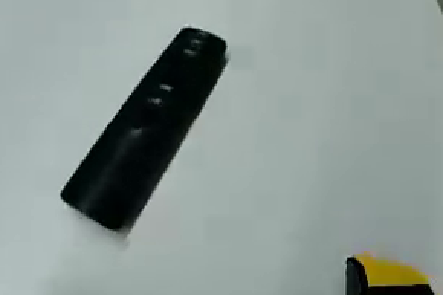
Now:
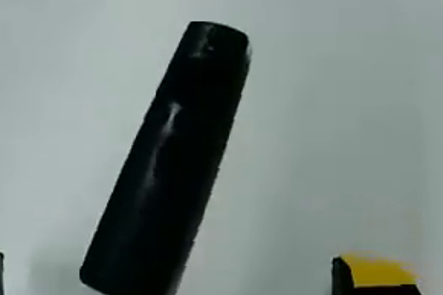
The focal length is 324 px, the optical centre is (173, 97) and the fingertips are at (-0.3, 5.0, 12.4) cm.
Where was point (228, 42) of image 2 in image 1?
[211, 45]
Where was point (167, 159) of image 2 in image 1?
[147, 122]
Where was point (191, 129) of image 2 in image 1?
[169, 103]
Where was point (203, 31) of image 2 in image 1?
[193, 35]
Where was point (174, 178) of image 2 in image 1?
[152, 137]
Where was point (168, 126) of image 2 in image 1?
[155, 99]
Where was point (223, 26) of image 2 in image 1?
[209, 33]
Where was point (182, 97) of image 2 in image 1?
[169, 79]
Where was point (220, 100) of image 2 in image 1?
[195, 88]
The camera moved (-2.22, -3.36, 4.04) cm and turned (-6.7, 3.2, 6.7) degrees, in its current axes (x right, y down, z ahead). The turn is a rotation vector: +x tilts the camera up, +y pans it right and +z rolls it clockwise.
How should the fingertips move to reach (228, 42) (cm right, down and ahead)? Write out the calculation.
In image 1: (211, 45)
Lens distortion: small
Without the rotation = (211, 45) rotated by (6.7, -3.2, -6.7) degrees = (185, 2)
Disparity in x = 185 - 228 = -43 px
Pixels from centre = 185 - 173 = 12 px
Depth = (focal length * move right - pixels from centre * move ahead) / disparity = (324 * (-2.22) - 12 * 4.04) / (-43) = (-719.28 - 48.48) / (-43) = -767.76 / (-43) = 17.9 cm
Right of the camera = (x - centre x) * depth / focal length = (228 - 173) * 17.9 / 324 = 3.0 cm
Down from the camera = (y - centre y) * depth / focal length = (42 - 97) * 17.9 / 324 = -3.0 cm
Offset = (right, down, depth) - fingertips = (3.0, -3.0, 17.9) - (-0.3, 5.0, 12.4) = (3.3, -8.0, 5.5) cm
Between the fingers? no
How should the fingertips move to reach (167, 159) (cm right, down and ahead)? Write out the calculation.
In image 1: (147, 122)
Lens distortion: small
Without the rotation = (147, 122) rotated by (6.7, -3.2, -6.7) degrees = (130, 88)
Disparity in y = 88 - 159 = -71 px
Pixels from centre = 88 - 97 = -9 px
Depth = (focal length * move down - pixels from centre * move ahead) / disparity = (324 * (-3.36) - (-9) * 4.04) / (-71) = (-1088.64 - (-36.36)) / (-71) = -1052.28 / (-71) = 14.8 cm
Right of the camera = (x - centre x) * depth / focal length = (167 - 173) * 14.8 / 324 = -0.3 cm
Down from the camera = (y - centre y) * depth / focal length = (159 - 97) * 14.8 / 324 = 2.8 cm
Offset = (right, down, depth) - fingertips = (-0.3, 2.8, 14.8) - (-0.3, 5.0, 12.4) = (0.0, -2.2, 2.4) cm
Between the fingers? no
